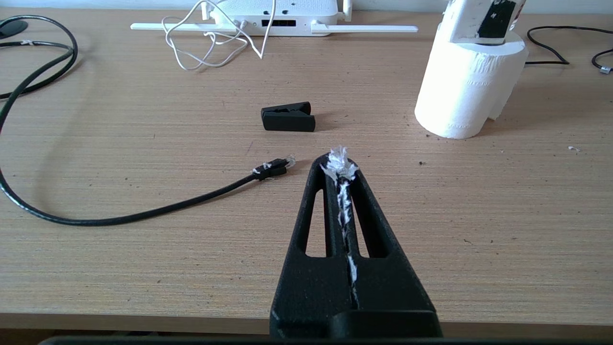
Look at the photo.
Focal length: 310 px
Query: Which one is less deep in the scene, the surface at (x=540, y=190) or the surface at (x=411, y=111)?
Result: the surface at (x=540, y=190)
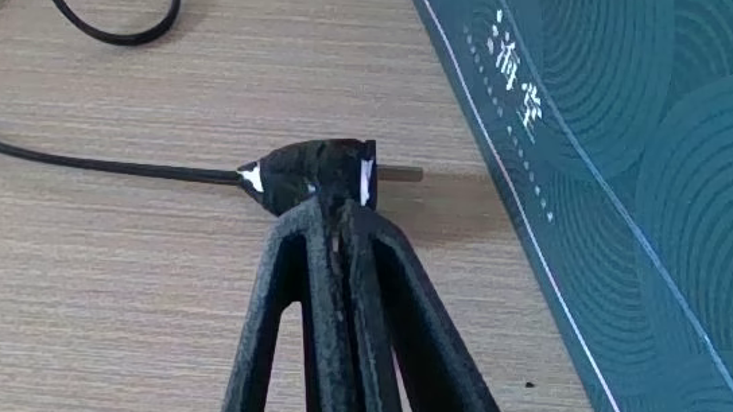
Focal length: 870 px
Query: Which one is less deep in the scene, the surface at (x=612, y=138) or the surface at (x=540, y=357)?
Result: the surface at (x=612, y=138)
